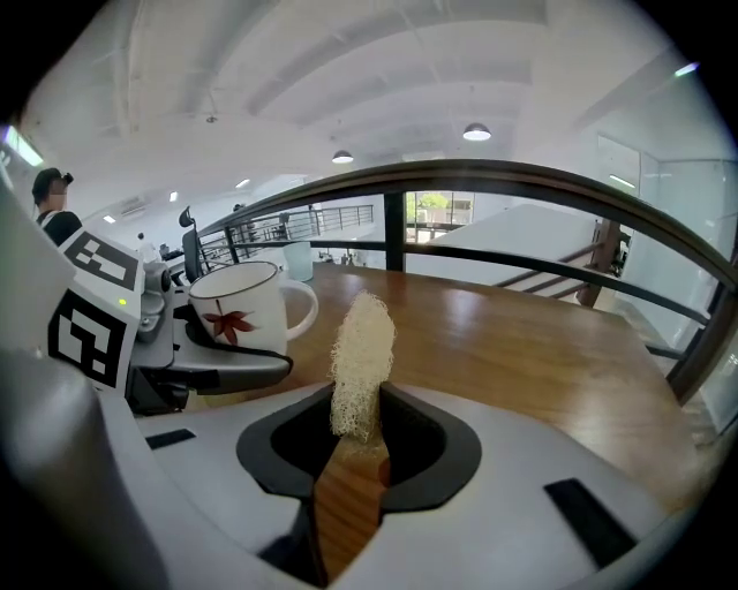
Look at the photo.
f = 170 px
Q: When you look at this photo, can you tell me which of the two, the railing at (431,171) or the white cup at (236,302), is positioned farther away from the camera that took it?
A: The railing is the more distant one.
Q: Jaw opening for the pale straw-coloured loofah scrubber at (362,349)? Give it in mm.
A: Somewhere near 35mm.
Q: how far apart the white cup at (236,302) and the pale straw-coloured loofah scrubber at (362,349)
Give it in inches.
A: roughly 3.4in
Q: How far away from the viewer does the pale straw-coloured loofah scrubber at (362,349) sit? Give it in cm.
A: 10.0cm.
